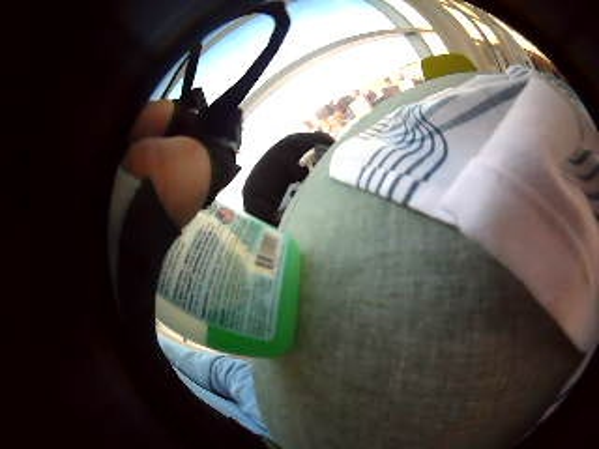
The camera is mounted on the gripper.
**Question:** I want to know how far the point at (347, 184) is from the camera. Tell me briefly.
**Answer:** Measured from the camera, the point at (347, 184) is 0.12 metres away.

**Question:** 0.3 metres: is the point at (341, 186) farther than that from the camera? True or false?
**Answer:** false

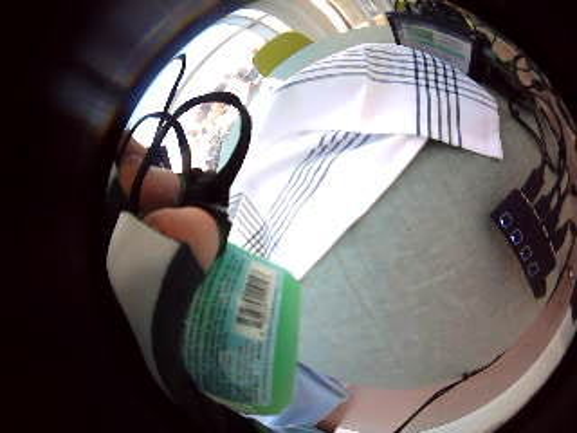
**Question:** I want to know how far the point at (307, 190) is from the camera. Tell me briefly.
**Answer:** Measured from the camera, the point at (307, 190) is 0.19 metres away.

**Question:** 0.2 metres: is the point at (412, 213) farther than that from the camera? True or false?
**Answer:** false

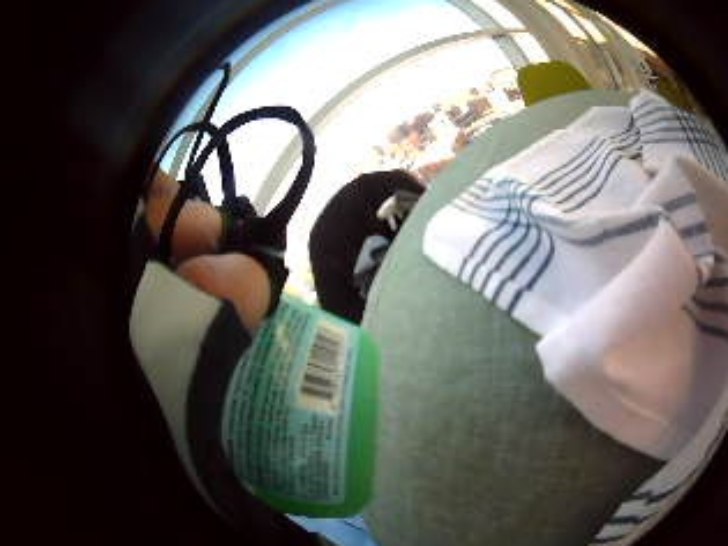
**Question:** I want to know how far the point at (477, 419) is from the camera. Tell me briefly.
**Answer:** Measured from the camera, the point at (477, 419) is 0.06 metres away.

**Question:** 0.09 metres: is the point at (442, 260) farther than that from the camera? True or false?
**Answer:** true

